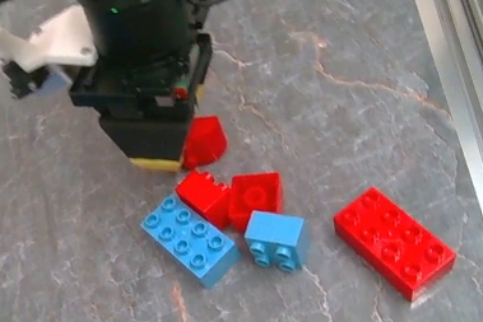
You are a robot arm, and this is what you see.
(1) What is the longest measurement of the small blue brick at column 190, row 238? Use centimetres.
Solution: It's 6.6 centimetres long.
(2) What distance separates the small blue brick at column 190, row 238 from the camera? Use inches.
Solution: 12.9 inches or so.
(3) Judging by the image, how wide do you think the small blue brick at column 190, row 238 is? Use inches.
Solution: Roughly 1.2 inches.
